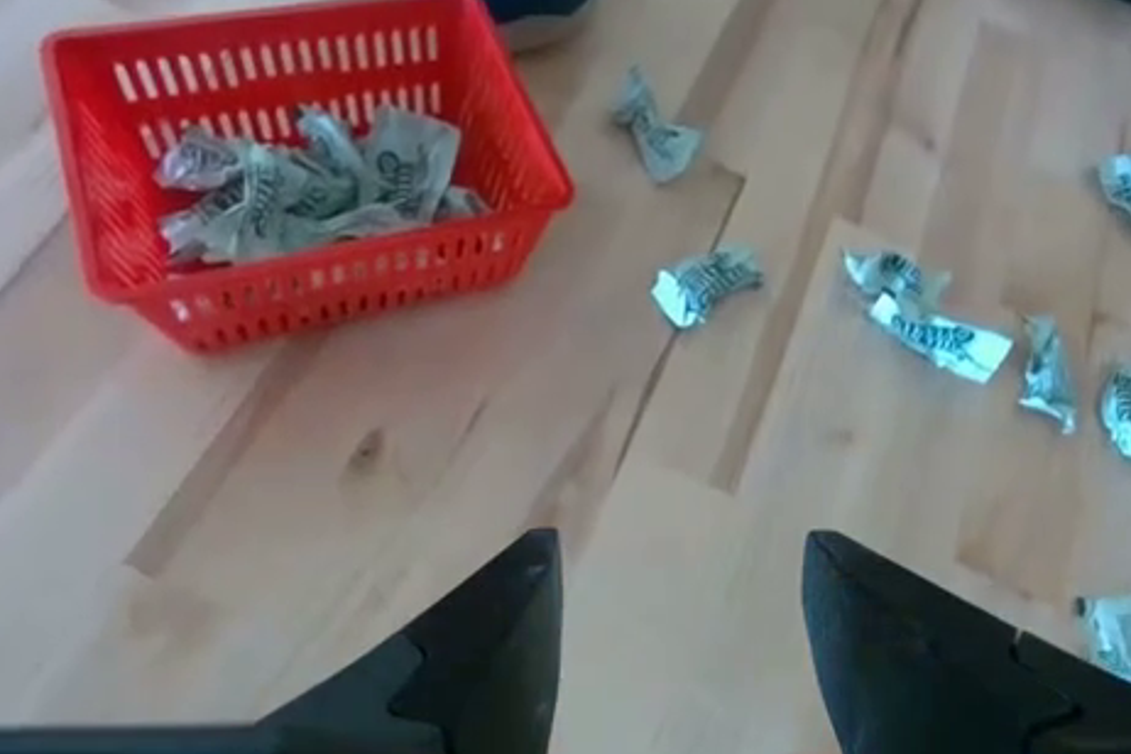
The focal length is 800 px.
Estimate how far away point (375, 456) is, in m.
0.279
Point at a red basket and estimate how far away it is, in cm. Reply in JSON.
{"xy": [223, 72], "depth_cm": 29.2}
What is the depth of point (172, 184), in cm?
29.9
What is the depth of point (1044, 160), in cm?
41.5
